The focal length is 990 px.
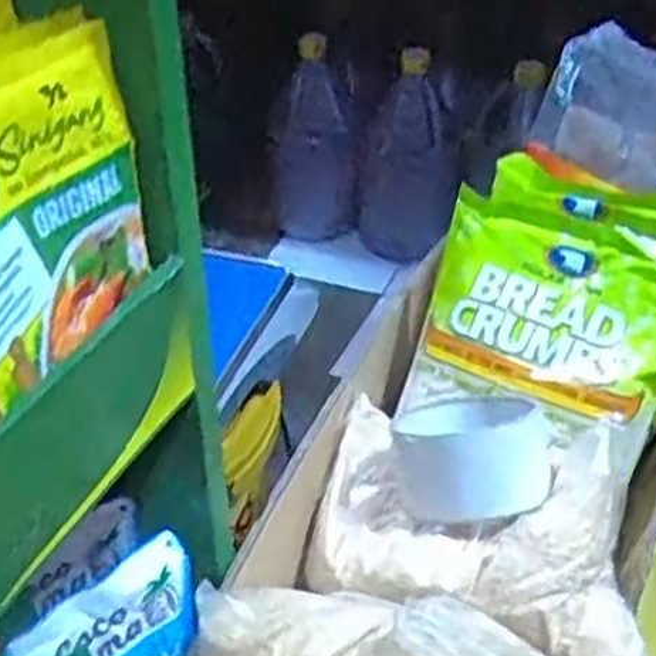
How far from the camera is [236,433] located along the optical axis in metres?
0.756

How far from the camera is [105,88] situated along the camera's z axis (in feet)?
1.096

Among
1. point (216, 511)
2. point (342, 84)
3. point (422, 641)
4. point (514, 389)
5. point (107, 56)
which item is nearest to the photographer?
point (107, 56)

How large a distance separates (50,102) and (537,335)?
353 millimetres

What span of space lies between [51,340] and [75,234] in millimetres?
37

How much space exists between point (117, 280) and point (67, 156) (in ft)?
0.163

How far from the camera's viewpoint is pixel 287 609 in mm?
460

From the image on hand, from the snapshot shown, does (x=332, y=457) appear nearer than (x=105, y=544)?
No

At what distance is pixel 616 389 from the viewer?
0.561m

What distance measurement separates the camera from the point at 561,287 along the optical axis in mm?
591

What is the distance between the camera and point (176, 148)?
0.360 metres

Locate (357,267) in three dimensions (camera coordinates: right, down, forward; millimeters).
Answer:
(44, -92, 1565)

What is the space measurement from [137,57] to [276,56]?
1.202 metres

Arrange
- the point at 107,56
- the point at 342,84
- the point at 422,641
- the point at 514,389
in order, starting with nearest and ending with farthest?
1. the point at 107,56
2. the point at 422,641
3. the point at 514,389
4. the point at 342,84

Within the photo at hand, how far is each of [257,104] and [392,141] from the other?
9.29 inches

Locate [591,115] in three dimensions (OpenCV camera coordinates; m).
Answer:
(0.175, -0.140, 0.694)

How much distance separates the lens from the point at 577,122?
70.4 centimetres

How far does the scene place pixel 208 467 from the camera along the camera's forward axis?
1.465 ft

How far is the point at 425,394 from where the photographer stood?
0.603 meters

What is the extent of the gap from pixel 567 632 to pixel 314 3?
3.413ft

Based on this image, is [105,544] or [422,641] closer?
[422,641]

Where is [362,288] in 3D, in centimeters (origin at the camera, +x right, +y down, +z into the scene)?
(5.1, -5.7, 150.1)

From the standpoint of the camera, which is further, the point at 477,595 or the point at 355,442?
the point at 355,442
